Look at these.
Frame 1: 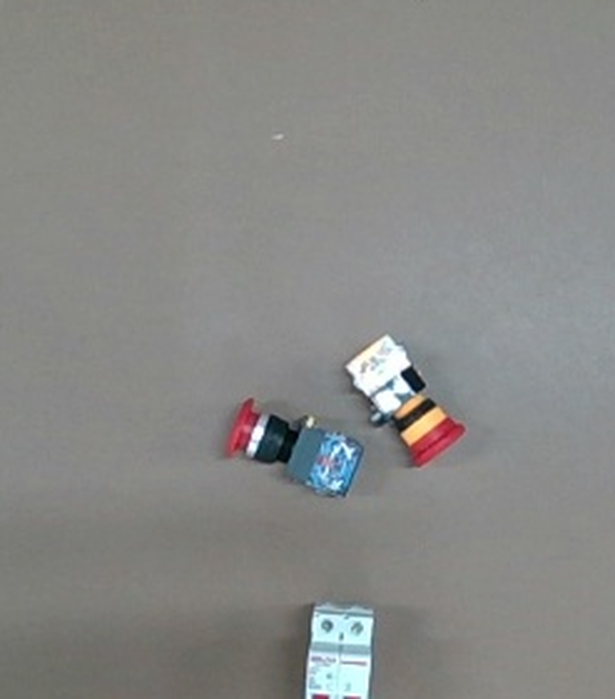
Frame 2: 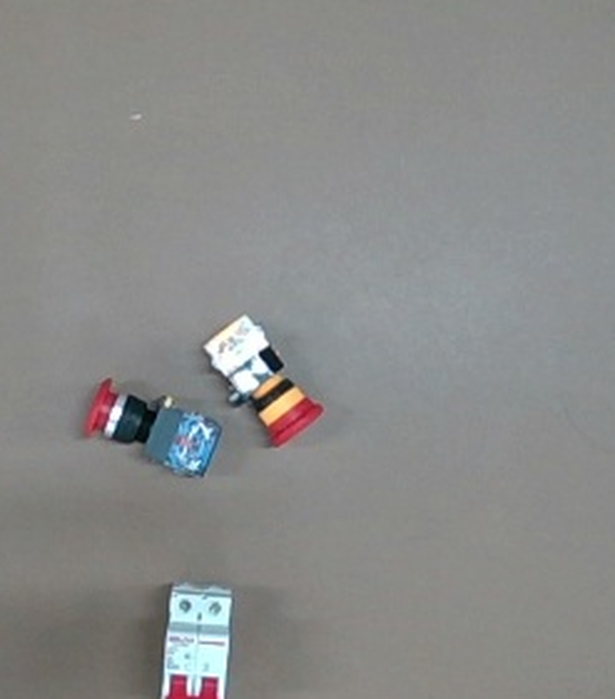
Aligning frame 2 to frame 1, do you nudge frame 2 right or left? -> Right
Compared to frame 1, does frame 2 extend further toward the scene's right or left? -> Right
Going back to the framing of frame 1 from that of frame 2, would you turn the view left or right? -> Left
